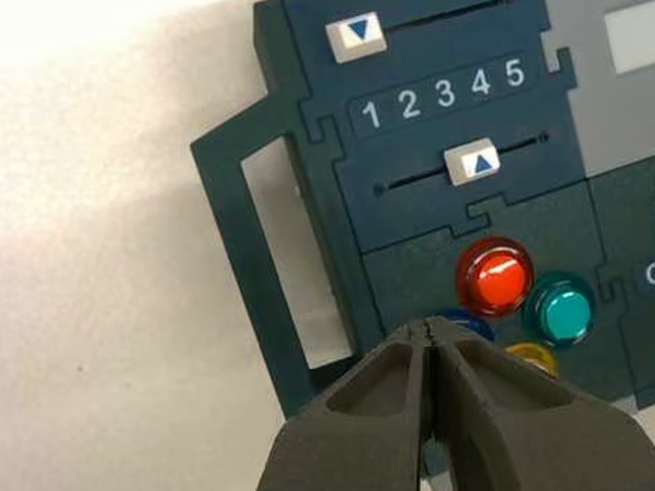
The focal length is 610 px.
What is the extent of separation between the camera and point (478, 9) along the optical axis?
0.738 ft

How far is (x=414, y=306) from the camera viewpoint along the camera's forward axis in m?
0.237

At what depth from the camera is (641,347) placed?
0.830 feet

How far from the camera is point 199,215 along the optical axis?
30.6 centimetres

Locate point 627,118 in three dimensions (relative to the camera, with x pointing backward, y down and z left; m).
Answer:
(-0.239, -0.053, -0.124)

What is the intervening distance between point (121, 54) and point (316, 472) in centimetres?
26.3

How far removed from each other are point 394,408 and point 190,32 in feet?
0.816

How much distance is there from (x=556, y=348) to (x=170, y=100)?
20.9 centimetres

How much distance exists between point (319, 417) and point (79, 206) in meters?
0.245

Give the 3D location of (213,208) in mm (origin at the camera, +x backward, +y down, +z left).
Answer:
(-227, -14, 41)

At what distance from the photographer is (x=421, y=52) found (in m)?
0.224

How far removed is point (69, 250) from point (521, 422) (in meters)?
0.265

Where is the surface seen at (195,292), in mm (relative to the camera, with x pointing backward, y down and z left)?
(-311, 23, 64)

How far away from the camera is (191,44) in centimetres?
29.3

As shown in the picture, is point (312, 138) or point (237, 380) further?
point (237, 380)

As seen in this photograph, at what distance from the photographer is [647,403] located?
0.258 meters

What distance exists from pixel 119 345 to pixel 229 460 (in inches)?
3.25

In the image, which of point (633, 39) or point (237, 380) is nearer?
point (633, 39)

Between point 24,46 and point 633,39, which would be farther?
point 24,46

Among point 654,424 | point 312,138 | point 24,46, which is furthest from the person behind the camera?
point 654,424

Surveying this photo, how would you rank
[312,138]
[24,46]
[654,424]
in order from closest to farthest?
[312,138] < [24,46] < [654,424]

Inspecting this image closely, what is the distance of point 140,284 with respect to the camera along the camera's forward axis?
1.008ft

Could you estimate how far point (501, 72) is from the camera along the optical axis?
0.229 meters
